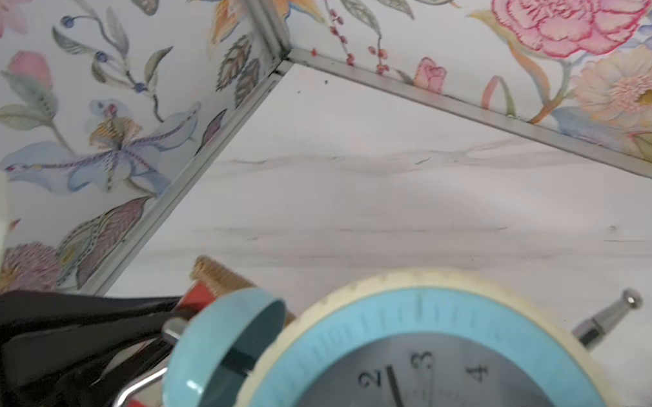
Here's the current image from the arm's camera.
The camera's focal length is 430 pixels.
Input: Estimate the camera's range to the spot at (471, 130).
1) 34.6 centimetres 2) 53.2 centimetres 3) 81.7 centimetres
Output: 2
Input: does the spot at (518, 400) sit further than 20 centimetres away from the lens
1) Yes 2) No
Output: 2
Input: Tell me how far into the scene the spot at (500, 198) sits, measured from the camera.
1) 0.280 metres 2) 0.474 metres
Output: 2
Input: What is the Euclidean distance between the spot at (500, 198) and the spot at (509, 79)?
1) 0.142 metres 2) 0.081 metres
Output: 1
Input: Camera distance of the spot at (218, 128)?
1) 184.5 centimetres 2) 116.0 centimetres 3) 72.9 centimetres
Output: 3
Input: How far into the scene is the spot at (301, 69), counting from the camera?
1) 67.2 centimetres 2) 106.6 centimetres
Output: 1
